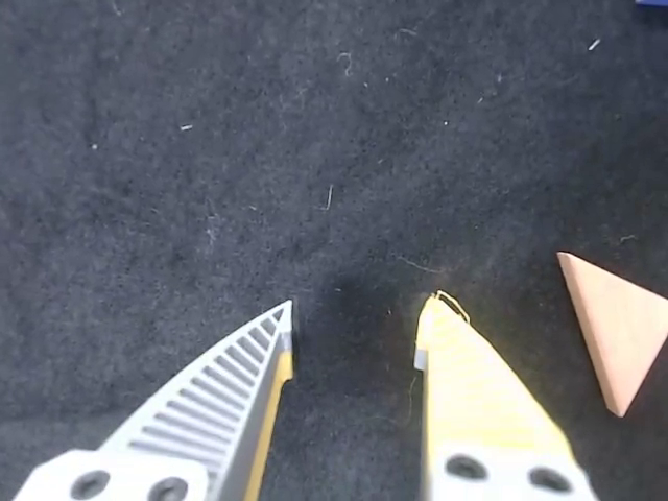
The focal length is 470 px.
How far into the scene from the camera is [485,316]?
14.0 centimetres

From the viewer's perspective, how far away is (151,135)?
14.0cm

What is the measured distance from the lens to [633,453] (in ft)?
0.464

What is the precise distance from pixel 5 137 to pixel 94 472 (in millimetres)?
117

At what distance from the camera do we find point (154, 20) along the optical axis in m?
0.138

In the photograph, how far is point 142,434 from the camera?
8.2 cm

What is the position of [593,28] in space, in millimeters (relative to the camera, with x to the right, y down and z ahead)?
(74, -64, 135)

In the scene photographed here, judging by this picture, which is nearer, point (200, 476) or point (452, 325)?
point (200, 476)

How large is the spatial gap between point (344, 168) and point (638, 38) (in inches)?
3.60

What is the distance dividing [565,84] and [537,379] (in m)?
0.086

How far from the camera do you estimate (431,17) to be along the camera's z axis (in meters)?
0.136

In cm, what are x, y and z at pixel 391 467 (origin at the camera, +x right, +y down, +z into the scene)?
(1.8, 6.6, 14.4)

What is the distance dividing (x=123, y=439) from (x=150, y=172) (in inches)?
3.33

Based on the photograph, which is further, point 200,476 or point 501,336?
point 501,336

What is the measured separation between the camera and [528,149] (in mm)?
137

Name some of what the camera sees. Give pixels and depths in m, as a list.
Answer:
- tan triangle (616, 334): 0.130 m

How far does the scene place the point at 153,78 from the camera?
0.456 ft
